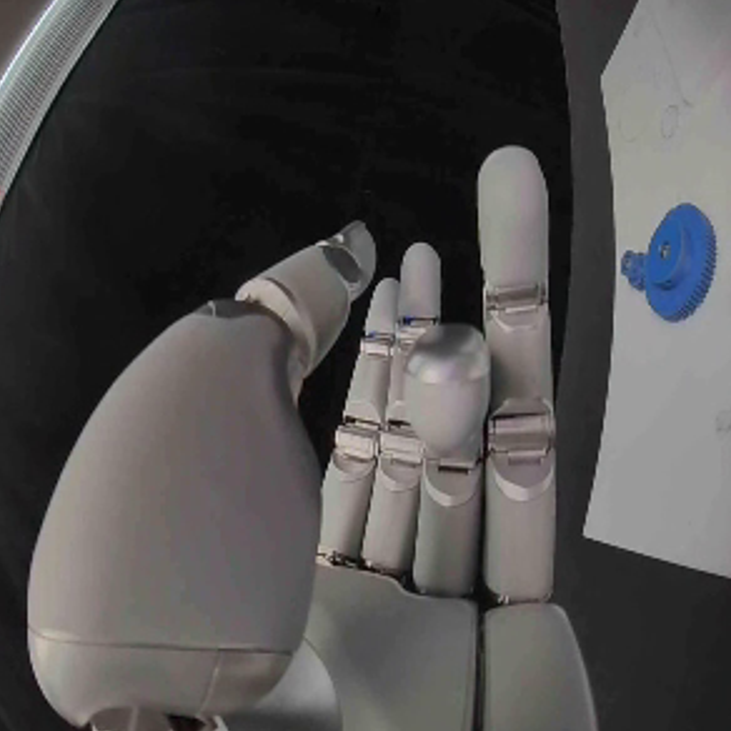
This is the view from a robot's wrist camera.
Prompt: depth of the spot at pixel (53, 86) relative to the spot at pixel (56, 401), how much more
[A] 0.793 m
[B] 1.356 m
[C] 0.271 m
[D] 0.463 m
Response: [C] 0.271 m

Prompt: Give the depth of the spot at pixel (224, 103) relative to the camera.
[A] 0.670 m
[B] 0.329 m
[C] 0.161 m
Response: [A] 0.670 m

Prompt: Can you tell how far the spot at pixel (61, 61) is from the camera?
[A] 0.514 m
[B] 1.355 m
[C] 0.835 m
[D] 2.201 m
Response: [C] 0.835 m

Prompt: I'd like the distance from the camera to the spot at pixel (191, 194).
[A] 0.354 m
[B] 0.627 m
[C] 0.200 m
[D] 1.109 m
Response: [B] 0.627 m

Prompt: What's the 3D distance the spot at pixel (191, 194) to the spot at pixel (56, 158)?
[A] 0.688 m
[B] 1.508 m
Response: [A] 0.688 m

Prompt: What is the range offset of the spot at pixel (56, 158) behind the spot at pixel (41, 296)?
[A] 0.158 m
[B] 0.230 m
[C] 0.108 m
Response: [C] 0.108 m

